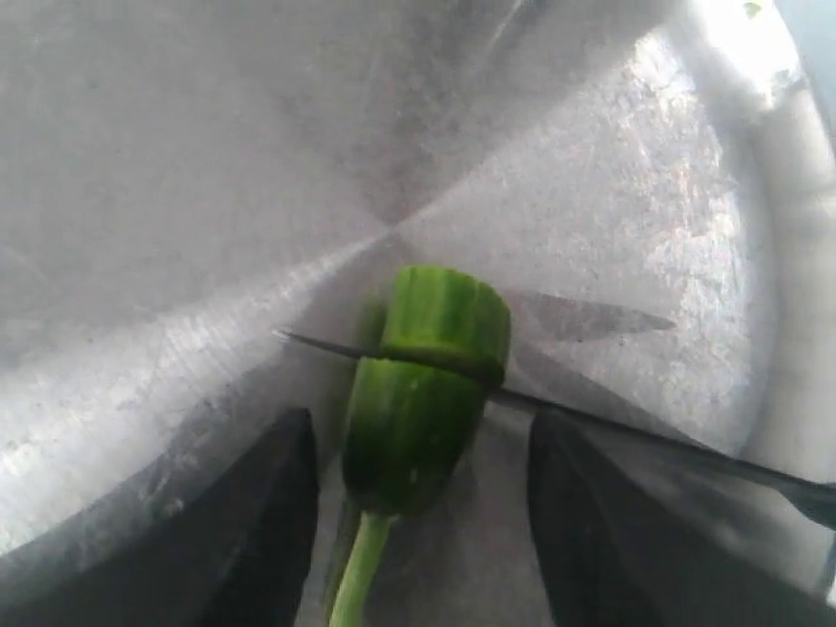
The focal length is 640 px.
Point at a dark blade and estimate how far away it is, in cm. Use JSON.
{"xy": [805, 493], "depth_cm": 15.2}
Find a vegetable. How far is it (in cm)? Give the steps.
Pixel: (416, 408)
Opposite edges: (346, 428), (451, 473)
Size in the image = sqrt((451 - 346)^2 + (473 - 428)^2) = 114 px
True size: about 1.9 cm
Distance from the camera = focal length * true size / size in the image = 640 * 1.9 / 114 = 10.7 cm
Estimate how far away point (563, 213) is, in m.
0.155
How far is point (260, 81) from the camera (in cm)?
14.0
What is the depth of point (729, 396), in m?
0.157
